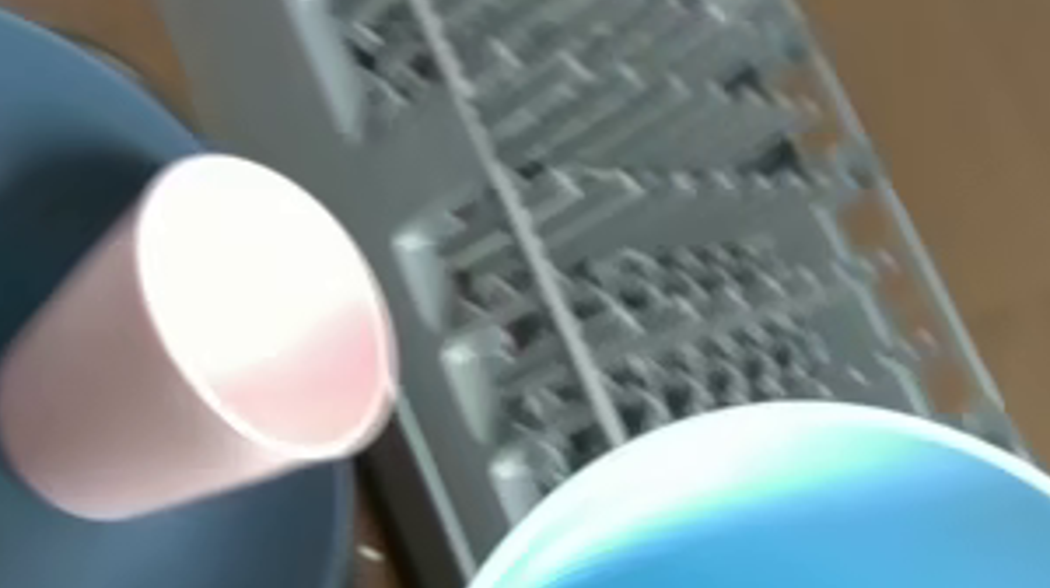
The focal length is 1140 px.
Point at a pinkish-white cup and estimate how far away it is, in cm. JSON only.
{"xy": [229, 246], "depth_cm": 28.9}
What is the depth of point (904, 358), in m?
0.720
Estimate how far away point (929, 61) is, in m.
0.865
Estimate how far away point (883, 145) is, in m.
0.890
